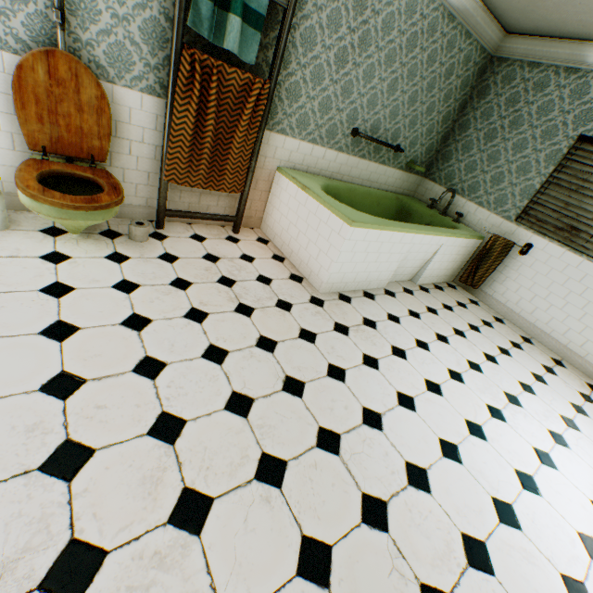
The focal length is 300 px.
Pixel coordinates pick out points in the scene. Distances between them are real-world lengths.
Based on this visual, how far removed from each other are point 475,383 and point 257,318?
84.5 inches

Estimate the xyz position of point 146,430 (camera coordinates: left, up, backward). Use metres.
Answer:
(0.75, -0.68, -1.50)

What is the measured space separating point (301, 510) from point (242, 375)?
83cm

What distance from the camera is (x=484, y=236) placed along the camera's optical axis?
4.55 metres

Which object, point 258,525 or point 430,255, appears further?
point 430,255

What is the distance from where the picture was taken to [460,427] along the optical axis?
2.26 m

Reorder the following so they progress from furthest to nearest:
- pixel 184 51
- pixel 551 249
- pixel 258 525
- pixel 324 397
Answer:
pixel 551 249 > pixel 184 51 > pixel 324 397 > pixel 258 525

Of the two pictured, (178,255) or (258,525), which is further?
(178,255)

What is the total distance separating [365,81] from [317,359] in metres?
3.35

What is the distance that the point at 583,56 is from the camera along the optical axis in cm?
353

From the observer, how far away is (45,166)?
2191 mm

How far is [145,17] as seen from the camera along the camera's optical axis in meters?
2.27

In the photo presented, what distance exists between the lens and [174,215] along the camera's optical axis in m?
3.14

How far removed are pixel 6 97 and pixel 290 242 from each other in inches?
102

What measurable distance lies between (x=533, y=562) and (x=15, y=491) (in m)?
2.52

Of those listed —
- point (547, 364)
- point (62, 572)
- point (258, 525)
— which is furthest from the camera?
point (547, 364)

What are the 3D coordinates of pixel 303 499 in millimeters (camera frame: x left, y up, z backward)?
(-35, -1014, -1479)

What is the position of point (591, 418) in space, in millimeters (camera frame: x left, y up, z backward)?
(-2974, -1228, -2988)

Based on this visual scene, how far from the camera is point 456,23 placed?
369cm

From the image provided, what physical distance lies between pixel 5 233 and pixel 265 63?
2.70 meters

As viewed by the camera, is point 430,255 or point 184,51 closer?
point 184,51

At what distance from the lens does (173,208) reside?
328cm

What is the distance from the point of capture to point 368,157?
4281 mm
